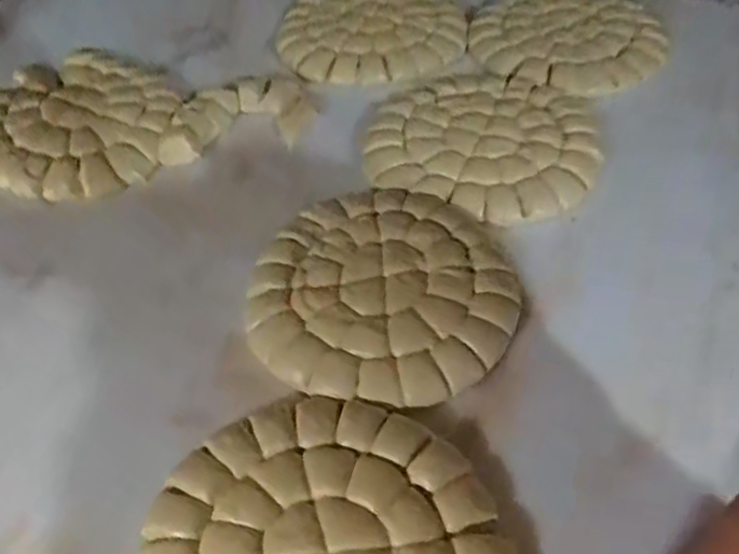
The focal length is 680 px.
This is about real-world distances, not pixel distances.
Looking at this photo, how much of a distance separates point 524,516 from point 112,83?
0.754 m

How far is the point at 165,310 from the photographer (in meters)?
0.674

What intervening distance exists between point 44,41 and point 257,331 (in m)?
0.913

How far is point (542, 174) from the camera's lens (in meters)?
0.795

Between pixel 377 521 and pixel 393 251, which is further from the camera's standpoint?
pixel 393 251

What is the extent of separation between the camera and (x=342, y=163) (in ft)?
2.709

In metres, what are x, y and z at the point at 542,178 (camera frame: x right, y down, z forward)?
(0.199, -0.114, 0.795)

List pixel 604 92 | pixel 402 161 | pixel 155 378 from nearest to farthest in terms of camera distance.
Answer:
1. pixel 155 378
2. pixel 402 161
3. pixel 604 92

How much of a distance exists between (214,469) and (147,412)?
0.377ft

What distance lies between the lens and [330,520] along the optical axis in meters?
0.508

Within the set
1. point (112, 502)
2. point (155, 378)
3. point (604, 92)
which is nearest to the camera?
point (112, 502)

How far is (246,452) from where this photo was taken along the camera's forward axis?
21.46 inches

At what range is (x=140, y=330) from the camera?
0.658 meters

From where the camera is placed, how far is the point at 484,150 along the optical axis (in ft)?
2.692

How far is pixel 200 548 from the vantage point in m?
0.498

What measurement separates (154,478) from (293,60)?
23.93 inches

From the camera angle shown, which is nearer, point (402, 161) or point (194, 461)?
point (194, 461)

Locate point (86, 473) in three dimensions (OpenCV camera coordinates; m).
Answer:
(-0.247, 0.172, 0.579)

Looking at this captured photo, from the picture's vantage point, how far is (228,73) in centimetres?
99.6

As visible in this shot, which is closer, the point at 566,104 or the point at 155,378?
the point at 155,378

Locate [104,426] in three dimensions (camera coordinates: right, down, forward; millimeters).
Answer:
(-241, 136, 604)

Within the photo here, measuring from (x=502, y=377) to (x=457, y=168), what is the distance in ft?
0.922

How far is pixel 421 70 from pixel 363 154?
18.6 centimetres
